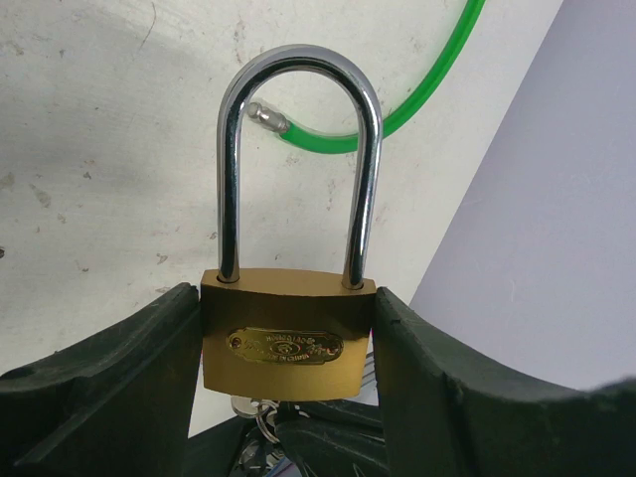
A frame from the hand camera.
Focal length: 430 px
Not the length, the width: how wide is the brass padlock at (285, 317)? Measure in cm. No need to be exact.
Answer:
5 centimetres
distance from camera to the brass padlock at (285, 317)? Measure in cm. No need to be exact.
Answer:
13 centimetres
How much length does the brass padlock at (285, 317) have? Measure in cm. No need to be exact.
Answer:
11 centimetres
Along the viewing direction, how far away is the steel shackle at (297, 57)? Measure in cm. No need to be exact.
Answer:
12 centimetres
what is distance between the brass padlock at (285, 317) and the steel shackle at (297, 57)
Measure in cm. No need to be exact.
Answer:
8 centimetres
